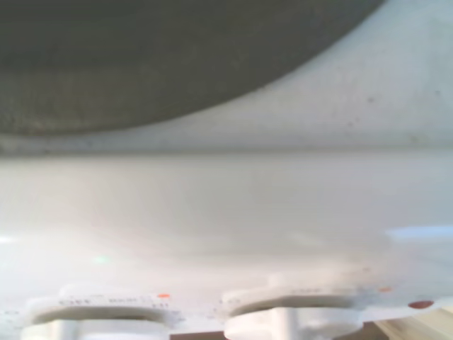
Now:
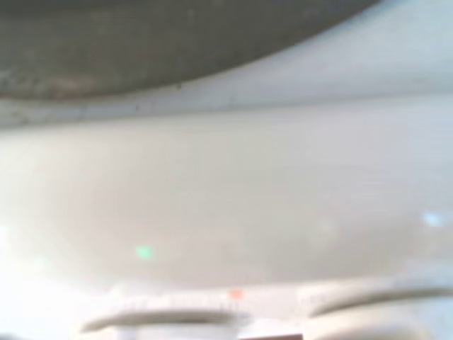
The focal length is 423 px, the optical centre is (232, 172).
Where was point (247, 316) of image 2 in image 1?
[176, 314]
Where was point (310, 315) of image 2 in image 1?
[230, 314]
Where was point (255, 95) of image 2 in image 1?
[186, 141]
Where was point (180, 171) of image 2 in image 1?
[121, 198]
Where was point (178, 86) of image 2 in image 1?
[126, 130]
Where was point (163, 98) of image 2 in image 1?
[113, 137]
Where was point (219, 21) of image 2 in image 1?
[159, 86]
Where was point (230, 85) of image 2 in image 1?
[167, 131]
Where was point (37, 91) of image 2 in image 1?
[13, 128]
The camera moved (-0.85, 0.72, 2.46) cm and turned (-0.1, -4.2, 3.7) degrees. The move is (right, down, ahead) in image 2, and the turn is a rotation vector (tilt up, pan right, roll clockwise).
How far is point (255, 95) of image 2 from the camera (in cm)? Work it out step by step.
Same point in image 1: (186, 141)
Lens distortion: small
Without the rotation = (186, 141) rotated by (0.1, 4.2, -3.7) degrees = (215, 142)
Shift in y = 142 - 95 = 47 px
Pixels from centre = 142 - 172 = -30 px
Depth = (focal length * move down - pixels from centre * move ahead) / shift = (423 * 0.72 - (-30) * 2.46) / 47 = (304.56 - (-73.8)) / 47 = 378.36 / 47 = 8.1 cm
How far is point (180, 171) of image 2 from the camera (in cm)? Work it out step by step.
Same point in image 1: (121, 198)
Lens distortion: small
Without the rotation = (121, 198) rotated by (0.1, 4.2, -3.7) degrees = (155, 203)
Shift in y = 203 - 171 = 32 px
Pixels from centre = 203 - 172 = 31 px
Depth = (focal length * move down - pixels from centre * move ahead) / shift = (423 * 0.72 - 31 * 2.46) / 32 = (304.56 - 76.26) / 32 = 228.3 / 32 = 7.1 cm
